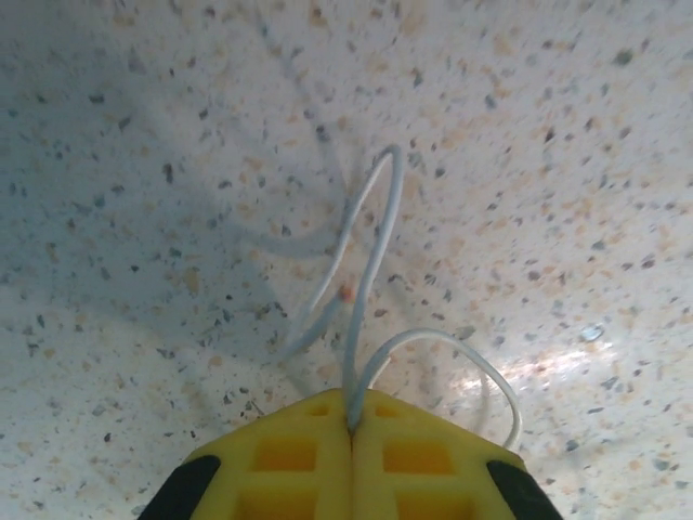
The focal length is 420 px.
I'd like the distance from the camera to the spot at pixel (371, 288). In inches, please. 3.8 in
Can you tell how far the speckled beige stone-look table @ (564, 130) is from the camera? In inches, please. 3.7 in
does the spot at pixel (27, 275) exceed 8 in in distance from the camera no
Could you check if the spot at pixel (144, 65) is closer to the camera than 3 in? no
the depth at the spot at pixel (509, 185)? In inches, please. 3.7 in
Find the distance between the spot at pixel (397, 102) and the camera. In inches, please. 3.6 in
Give me the range from the camera to the spot at pixel (399, 118). In inches, please. 3.6 in
